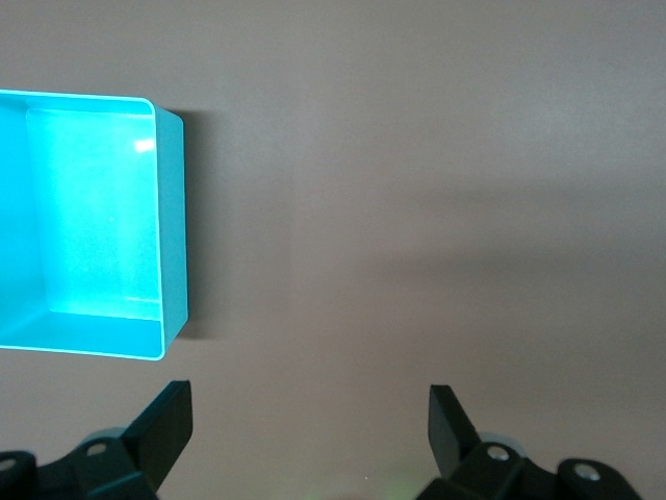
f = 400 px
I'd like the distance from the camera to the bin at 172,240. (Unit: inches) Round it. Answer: 21 inches
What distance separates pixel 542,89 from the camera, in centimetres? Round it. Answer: 52 centimetres
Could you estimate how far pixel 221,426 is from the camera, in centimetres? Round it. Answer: 65 centimetres
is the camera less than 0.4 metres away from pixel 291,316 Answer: No
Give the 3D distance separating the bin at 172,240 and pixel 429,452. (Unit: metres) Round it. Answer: 0.51 metres
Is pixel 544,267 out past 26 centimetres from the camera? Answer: Yes
